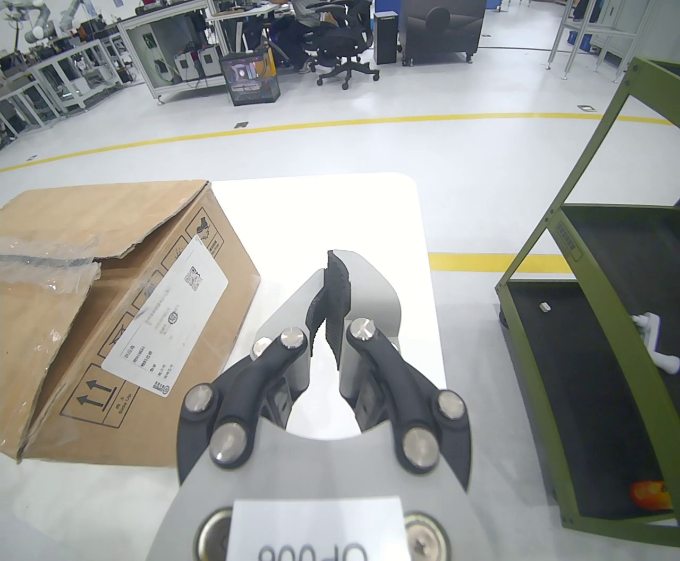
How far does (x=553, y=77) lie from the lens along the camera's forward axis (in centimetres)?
222.0

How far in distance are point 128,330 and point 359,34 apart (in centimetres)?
308.9

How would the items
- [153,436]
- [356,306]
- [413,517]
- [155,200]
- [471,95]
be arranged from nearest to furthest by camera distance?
1. [413,517]
2. [356,306]
3. [153,436]
4. [155,200]
5. [471,95]

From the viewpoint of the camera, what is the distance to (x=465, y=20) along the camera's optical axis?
7.604 feet

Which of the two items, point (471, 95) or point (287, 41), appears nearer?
point (471, 95)

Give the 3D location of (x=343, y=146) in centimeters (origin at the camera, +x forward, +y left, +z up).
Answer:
(177.6, -9.1, 87.2)

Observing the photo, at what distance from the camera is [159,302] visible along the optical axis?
0.210 m

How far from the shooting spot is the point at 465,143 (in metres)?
1.644

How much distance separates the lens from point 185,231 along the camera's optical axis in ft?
0.758

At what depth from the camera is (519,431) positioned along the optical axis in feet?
2.280

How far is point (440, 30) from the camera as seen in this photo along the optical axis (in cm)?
240.6

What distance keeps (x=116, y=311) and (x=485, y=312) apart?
1057 mm

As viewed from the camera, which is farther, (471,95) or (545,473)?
(471,95)

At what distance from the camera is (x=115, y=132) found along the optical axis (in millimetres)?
2516

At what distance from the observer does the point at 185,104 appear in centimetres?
271.7

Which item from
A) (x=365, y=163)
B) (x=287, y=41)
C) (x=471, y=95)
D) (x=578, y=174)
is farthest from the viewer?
(x=287, y=41)

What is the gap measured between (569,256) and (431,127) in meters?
1.642

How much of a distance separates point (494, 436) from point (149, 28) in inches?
167.05

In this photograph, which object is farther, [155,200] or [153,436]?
[155,200]

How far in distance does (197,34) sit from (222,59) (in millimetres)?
916

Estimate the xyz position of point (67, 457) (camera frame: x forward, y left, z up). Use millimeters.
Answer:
(141, 163, -115)

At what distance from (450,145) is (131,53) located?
3.478m

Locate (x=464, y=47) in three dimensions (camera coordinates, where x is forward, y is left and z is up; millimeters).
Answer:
(2496, -1414, 2365)
